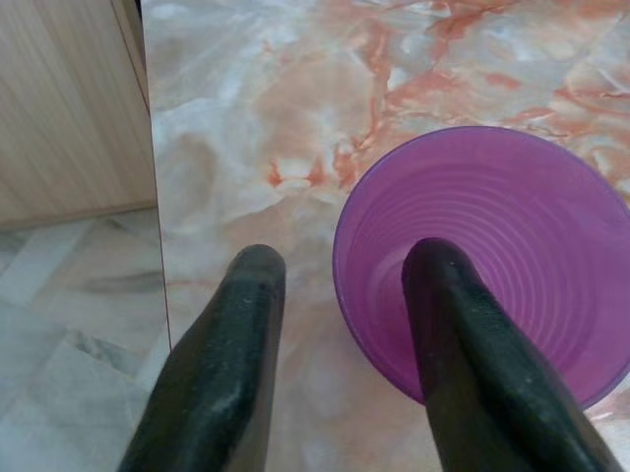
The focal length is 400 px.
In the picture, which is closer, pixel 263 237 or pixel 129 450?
pixel 129 450

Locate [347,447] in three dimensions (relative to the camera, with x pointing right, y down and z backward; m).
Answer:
(0.011, 0.078, -0.146)

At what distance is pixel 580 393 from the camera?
0.10m

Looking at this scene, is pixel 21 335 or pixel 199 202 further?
pixel 21 335

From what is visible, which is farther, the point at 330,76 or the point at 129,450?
the point at 330,76

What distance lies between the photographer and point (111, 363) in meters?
0.84

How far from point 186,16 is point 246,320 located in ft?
1.10

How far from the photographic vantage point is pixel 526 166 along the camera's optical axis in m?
0.12

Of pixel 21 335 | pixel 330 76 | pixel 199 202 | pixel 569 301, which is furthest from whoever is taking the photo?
pixel 21 335

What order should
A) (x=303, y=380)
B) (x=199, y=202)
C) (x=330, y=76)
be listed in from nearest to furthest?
(x=303, y=380)
(x=199, y=202)
(x=330, y=76)

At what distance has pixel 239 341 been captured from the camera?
64 mm

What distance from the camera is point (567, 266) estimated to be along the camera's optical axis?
0.12m

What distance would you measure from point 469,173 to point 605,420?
115mm

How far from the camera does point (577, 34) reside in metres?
0.33

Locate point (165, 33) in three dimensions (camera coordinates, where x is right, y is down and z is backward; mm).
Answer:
(-117, -156, -308)

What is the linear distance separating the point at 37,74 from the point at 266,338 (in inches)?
33.94

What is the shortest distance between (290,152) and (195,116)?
6.9cm

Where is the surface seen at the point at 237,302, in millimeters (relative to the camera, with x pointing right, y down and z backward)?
(-14, 12, -72)

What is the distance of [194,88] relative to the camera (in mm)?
267

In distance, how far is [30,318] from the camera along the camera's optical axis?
2.920ft

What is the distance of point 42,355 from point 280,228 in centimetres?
89.8

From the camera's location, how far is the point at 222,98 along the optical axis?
0.858ft

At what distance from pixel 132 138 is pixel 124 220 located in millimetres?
260
